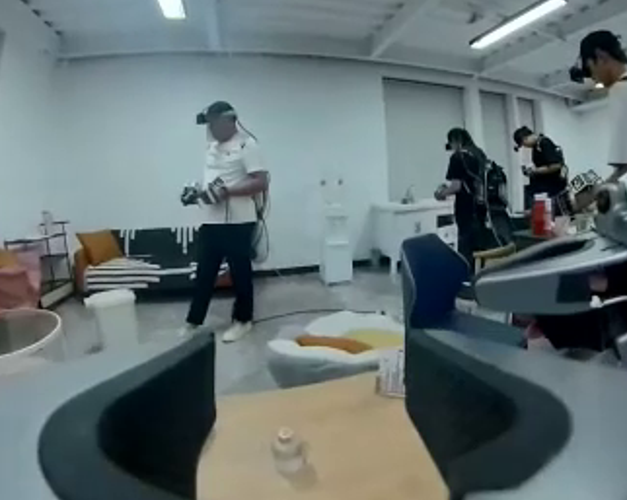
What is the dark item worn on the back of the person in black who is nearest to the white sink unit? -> It is a backpack.
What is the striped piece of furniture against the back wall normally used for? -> Sitting or lounging
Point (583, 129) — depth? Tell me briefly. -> Close to 463 centimeters.
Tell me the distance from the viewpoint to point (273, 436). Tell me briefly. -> 71 centimeters.
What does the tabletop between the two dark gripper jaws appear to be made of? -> Wood or a wood-like material
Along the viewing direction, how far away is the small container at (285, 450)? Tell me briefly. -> Looks like 62 centimeters.
